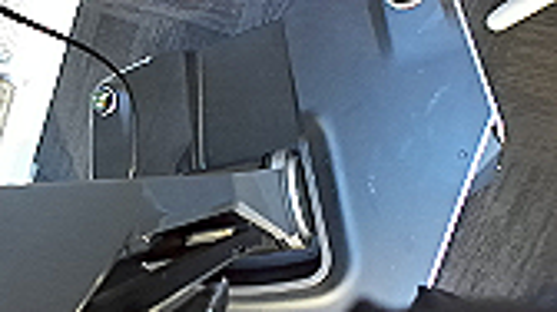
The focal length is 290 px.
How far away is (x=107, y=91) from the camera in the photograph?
1.787 feet

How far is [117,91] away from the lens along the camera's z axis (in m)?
0.540
